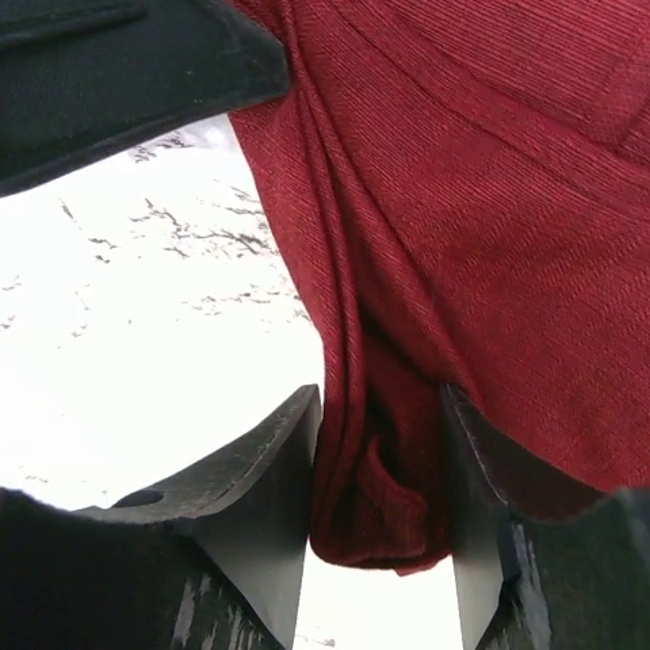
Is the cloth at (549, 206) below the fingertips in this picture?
no
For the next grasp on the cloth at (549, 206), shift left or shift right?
right
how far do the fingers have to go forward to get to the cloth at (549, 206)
approx. 2.3 cm
